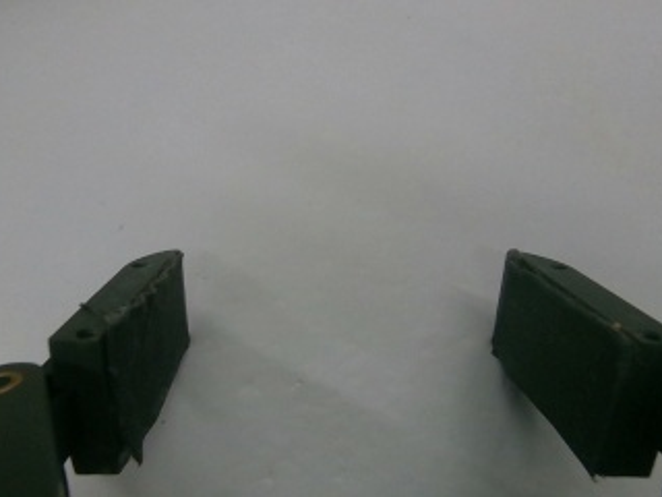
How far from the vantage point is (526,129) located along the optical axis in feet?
0.463

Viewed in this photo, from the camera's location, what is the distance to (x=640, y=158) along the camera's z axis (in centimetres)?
13.9

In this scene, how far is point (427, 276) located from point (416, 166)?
35 mm

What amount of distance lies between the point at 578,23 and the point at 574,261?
102mm

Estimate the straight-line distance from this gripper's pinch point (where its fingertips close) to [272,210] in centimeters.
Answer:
2.6

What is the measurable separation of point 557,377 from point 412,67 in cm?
11.2

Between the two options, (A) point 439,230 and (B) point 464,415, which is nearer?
(B) point 464,415

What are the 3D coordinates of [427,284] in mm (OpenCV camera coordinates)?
(24, 9, 113)

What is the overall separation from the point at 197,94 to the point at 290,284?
73mm

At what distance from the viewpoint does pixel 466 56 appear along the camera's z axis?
0.512ft

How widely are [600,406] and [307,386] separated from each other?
5.5 cm

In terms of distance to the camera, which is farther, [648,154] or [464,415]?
[648,154]

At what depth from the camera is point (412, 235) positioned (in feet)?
0.393

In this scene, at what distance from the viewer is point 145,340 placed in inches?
2.80

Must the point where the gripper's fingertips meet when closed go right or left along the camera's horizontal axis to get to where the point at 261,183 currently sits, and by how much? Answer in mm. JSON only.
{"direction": "left", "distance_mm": 20}

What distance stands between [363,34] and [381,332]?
109 millimetres

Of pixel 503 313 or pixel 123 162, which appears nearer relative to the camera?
pixel 503 313

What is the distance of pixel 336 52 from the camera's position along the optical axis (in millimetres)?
153

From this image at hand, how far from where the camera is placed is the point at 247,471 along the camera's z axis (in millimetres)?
90

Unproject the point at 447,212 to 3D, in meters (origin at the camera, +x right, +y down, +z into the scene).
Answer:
(0.031, -0.010, 0.124)

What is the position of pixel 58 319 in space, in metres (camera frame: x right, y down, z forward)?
(-0.064, 0.017, 0.101)

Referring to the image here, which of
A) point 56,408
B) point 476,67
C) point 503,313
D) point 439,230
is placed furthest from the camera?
point 476,67

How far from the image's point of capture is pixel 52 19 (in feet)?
0.506

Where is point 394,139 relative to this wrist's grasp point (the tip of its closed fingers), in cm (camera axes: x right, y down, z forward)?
(1.8, -4.1, 2.3)

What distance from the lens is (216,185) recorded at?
123 millimetres

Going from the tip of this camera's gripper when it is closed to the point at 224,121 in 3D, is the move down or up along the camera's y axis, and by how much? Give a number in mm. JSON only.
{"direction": "up", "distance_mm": 47}

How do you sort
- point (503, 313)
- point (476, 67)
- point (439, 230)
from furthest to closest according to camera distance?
point (476, 67) → point (439, 230) → point (503, 313)
